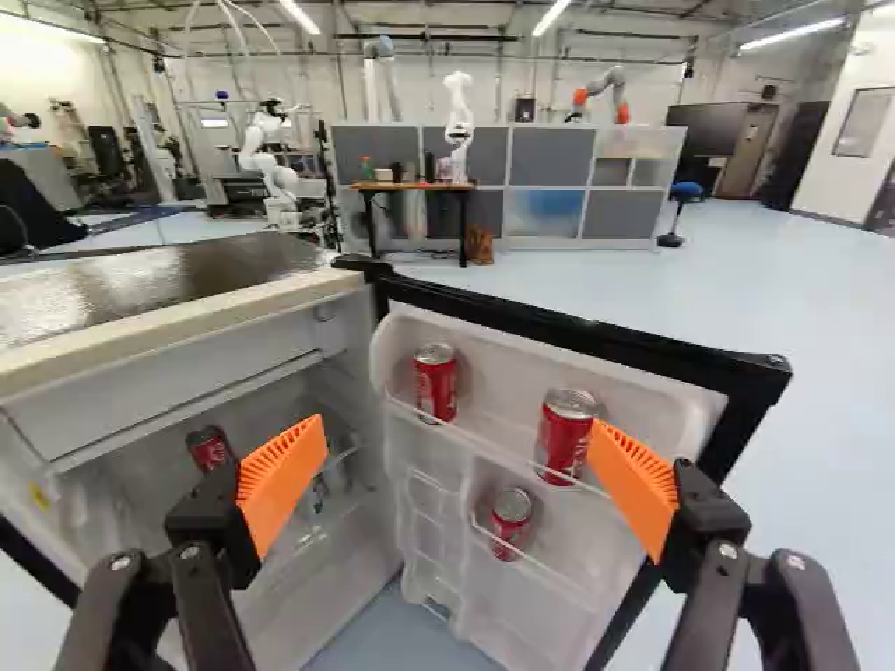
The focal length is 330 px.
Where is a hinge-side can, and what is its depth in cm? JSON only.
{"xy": [434, 382], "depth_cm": 42.4}
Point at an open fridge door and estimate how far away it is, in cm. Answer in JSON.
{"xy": [560, 332], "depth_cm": 35.6}
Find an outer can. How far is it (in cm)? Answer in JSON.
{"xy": [565, 435], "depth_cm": 35.2}
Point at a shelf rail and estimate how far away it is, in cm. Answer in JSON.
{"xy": [474, 441], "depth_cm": 42.9}
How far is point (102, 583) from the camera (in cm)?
8.9
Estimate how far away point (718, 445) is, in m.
0.315
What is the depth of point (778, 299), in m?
2.590
